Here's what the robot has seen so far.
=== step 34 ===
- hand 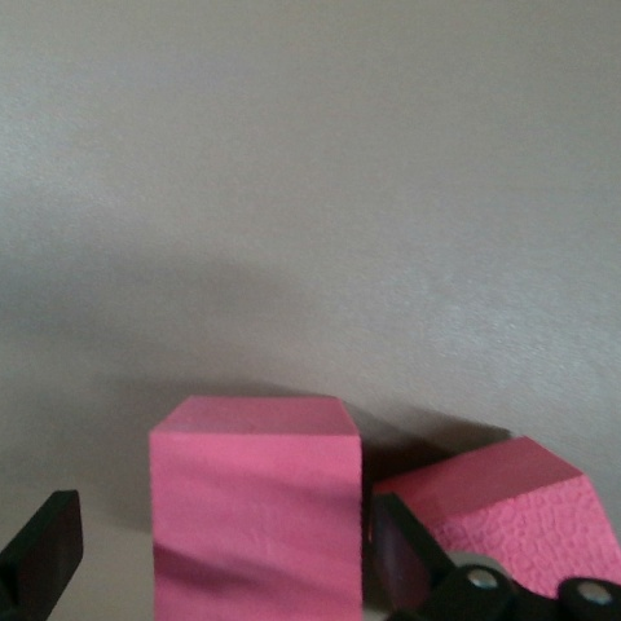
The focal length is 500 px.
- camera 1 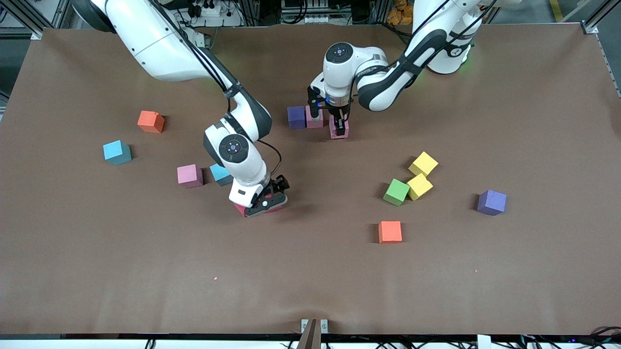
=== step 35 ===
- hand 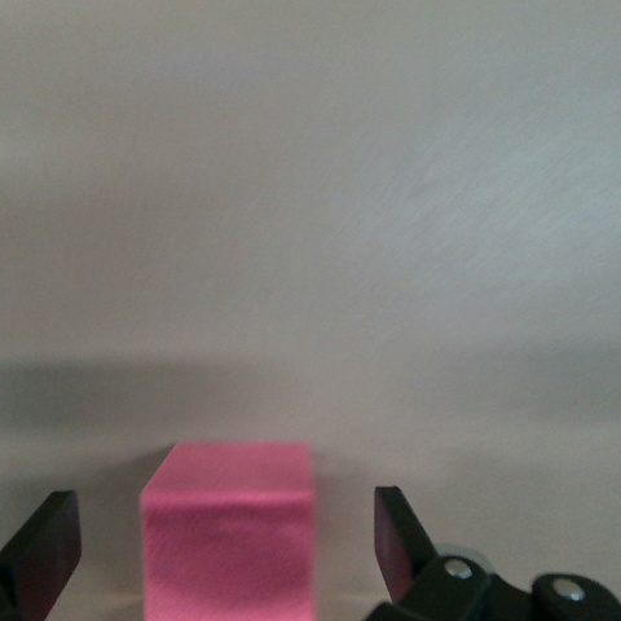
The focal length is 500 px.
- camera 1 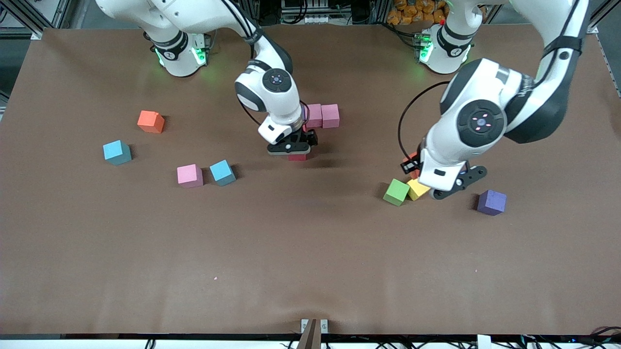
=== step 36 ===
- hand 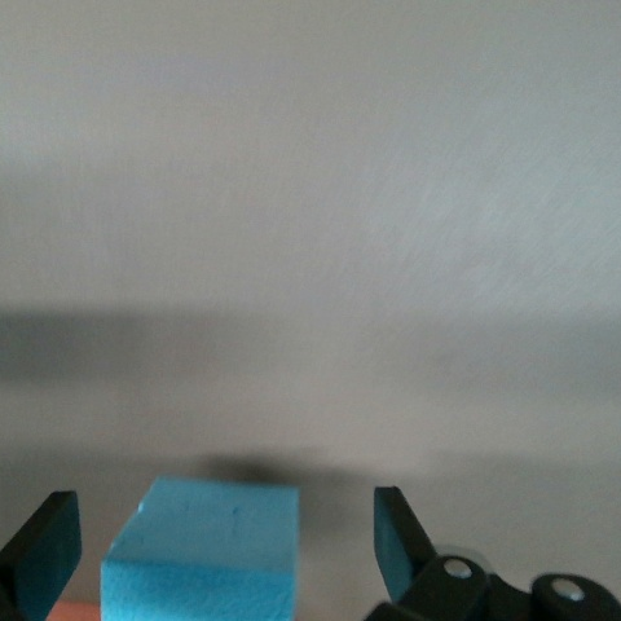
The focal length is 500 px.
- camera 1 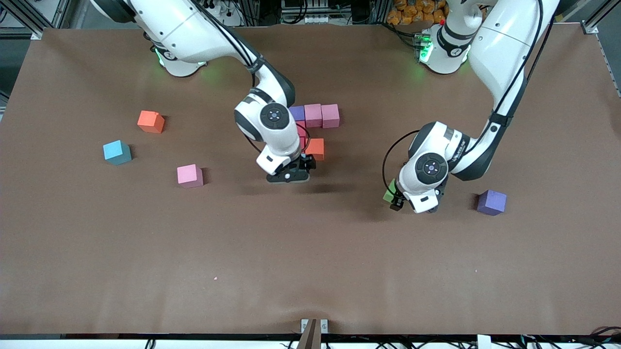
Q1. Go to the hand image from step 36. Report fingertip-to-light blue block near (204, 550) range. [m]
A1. Something like 0.019 metres.

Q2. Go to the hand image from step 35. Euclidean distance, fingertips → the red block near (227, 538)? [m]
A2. Distance is 0.014 metres.

